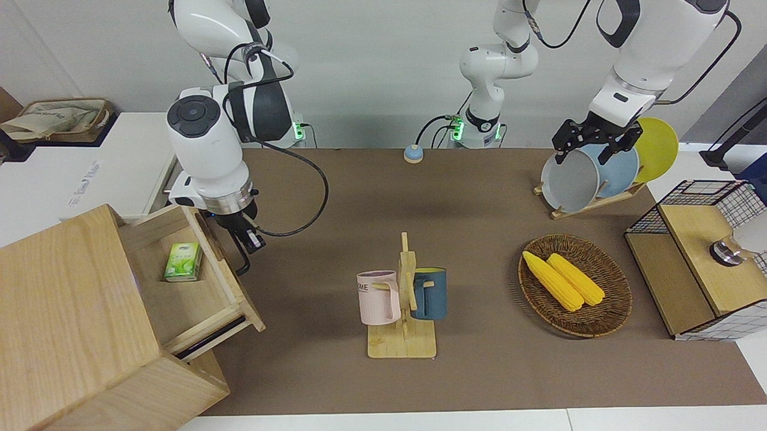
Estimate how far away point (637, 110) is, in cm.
57.4
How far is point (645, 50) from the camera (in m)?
0.54
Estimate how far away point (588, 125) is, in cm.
67.8
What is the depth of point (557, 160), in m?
0.76
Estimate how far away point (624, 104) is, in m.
0.58
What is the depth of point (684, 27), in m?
0.49
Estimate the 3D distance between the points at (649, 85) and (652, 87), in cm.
0.6
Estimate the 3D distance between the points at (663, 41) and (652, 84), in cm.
6.8
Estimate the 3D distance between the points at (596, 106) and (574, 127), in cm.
9.2
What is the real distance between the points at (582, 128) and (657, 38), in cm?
19.2
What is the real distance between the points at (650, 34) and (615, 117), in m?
0.12
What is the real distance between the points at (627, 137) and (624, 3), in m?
0.26
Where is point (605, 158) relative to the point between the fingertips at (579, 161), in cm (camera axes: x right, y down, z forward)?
4.4, -0.3, -1.8
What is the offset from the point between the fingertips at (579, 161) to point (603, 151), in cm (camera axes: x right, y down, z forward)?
4.4, -1.8, -1.3
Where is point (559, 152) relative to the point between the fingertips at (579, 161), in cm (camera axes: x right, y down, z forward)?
-5.4, -1.5, -2.5
